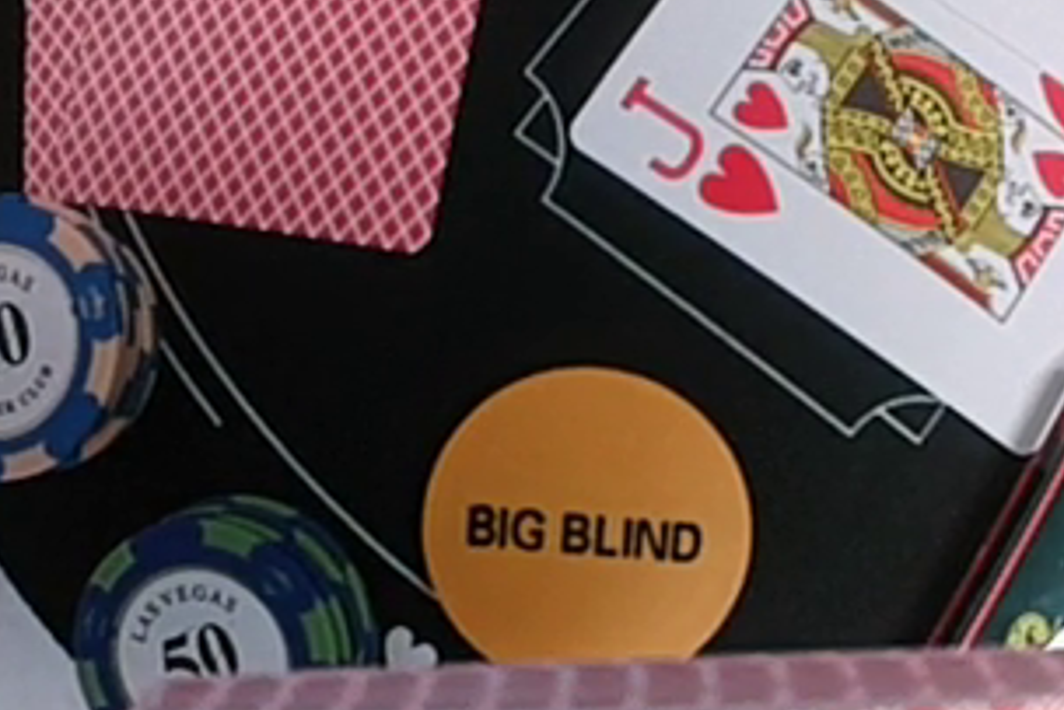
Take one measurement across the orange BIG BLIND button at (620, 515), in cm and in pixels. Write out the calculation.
True size ≈ 4.8 cm
Opposite edges: (425, 515), (750, 515)
Apparent size = 750 - 425 = 325 px
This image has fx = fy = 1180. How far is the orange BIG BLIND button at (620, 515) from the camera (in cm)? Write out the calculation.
Depth = focal length × true size / apparent size = 1180 × 4.8 / 325 = 17.4 cm
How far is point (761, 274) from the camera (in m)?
0.176
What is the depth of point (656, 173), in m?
0.173
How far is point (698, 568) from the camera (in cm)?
17.6
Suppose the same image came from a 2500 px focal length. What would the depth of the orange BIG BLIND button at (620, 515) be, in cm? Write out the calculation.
Depth = focal length × true size / apparent size = 2500 × 4.8 / 325 = 36.9 cm
